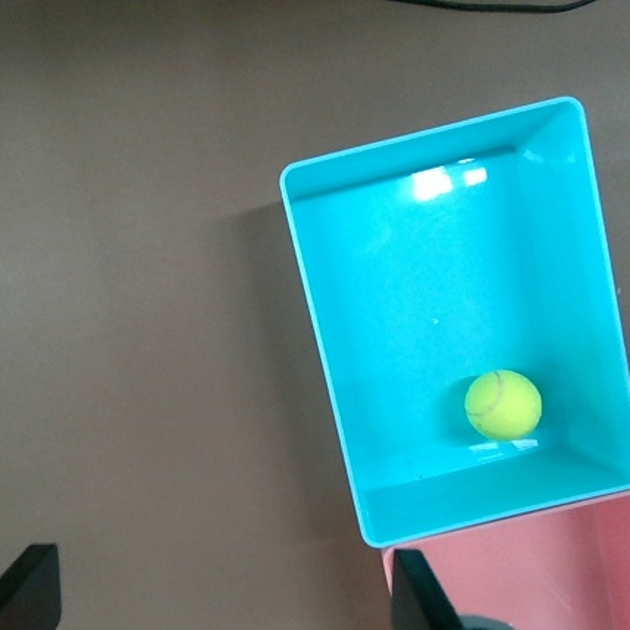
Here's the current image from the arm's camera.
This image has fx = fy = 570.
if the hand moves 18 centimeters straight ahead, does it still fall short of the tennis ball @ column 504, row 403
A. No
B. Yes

B

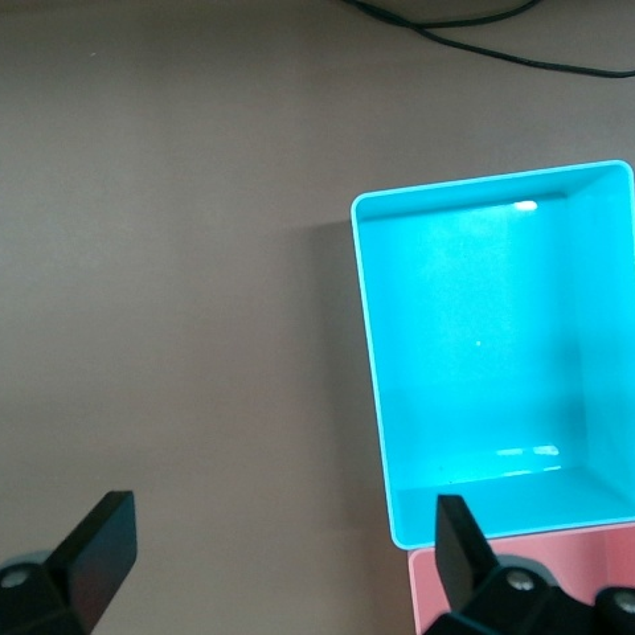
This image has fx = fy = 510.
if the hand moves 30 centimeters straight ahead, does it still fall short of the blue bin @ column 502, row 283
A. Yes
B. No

A

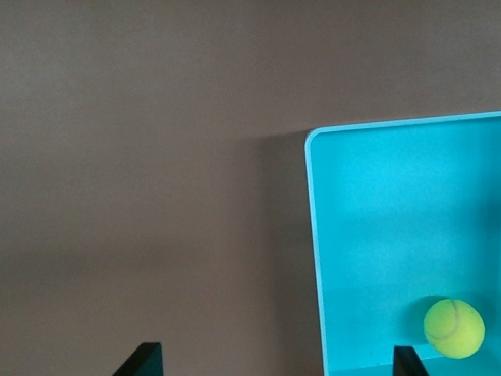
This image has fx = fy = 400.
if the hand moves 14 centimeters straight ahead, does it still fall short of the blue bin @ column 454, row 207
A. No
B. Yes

B

